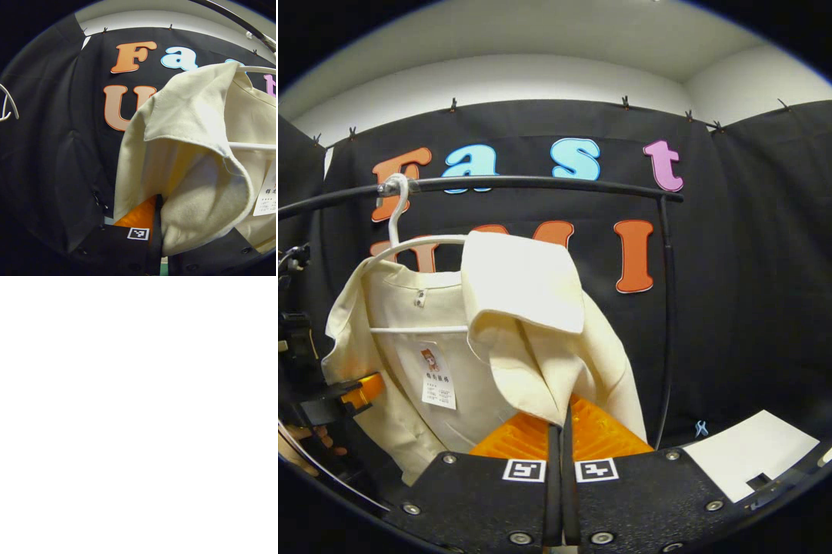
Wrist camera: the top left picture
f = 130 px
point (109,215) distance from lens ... 104.8 cm
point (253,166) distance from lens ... 8.2 cm
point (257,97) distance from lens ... 8.2 cm
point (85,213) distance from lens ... 78.5 cm
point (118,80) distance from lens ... 74.3 cm
